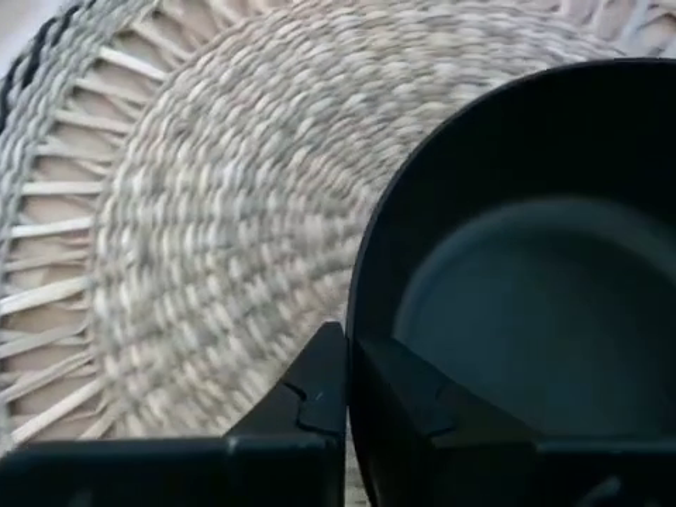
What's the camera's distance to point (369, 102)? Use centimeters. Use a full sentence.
The camera sees point (369, 102) at a depth of 19.0 cm.
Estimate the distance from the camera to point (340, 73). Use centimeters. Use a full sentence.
From where the picture was taken, point (340, 73) is about 19.4 cm away.
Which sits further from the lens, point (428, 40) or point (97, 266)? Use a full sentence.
Measured from the camera, the farther of point (97, 266) and point (428, 40) is point (428, 40).
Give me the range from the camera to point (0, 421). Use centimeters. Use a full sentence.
Judging by eye, point (0, 421) is 14.6 cm from the camera.
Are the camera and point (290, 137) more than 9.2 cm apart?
Yes.
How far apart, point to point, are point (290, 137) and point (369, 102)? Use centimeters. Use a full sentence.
In the real scene, point (290, 137) and point (369, 102) are separated by 3.6 cm, point to point.
